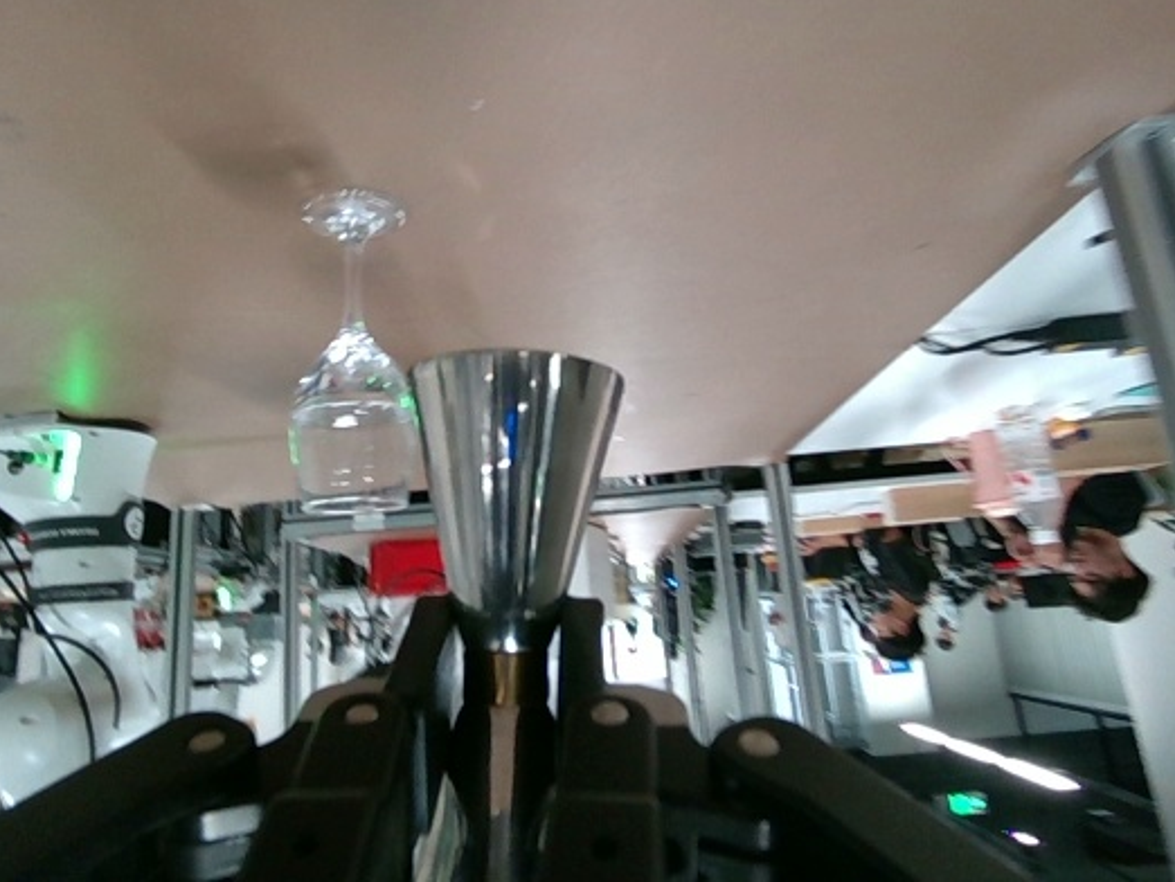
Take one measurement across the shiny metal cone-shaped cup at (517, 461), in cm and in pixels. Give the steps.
Physical size ≈ 4.9 cm
Edges: (517, 352), (517, 651)
Size in the image = 651 − 352 = 299 px
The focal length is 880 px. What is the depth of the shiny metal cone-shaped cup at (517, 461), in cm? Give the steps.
Distance from the camera = focal length × physical size ÷ size in the image = 880 × 4.9 ÷ 299 = 14.4 cm
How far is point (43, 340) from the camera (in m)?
0.767
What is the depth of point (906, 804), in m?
0.099
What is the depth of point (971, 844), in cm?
9.3
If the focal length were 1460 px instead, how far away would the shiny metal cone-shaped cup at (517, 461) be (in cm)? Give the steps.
Distance from the camera = focal length × physical size ÷ size in the image = 1460 × 4.9 ÷ 299 = 23.9 cm
